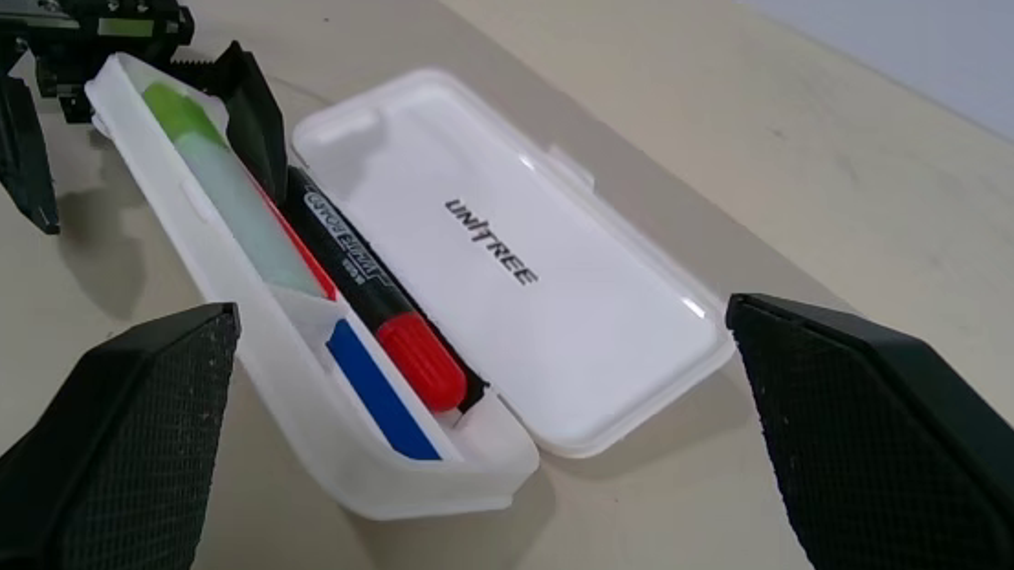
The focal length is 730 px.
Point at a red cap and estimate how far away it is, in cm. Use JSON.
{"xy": [407, 339], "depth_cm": 23.4}
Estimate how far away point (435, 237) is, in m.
0.298
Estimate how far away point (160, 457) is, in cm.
7.4
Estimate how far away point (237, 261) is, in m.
0.199
